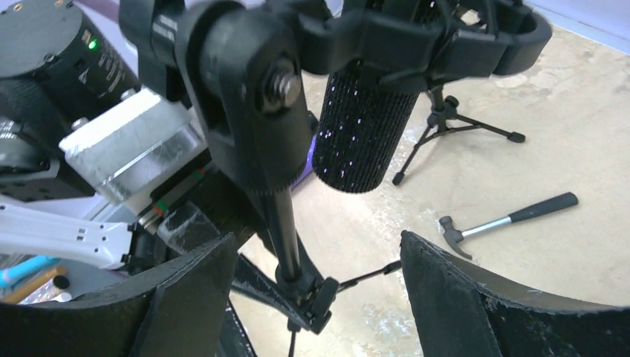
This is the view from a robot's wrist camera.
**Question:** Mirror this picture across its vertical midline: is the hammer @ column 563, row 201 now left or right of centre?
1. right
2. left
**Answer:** 2

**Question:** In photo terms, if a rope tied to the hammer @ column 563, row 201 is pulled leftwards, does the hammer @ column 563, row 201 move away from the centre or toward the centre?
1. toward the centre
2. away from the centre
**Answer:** 1

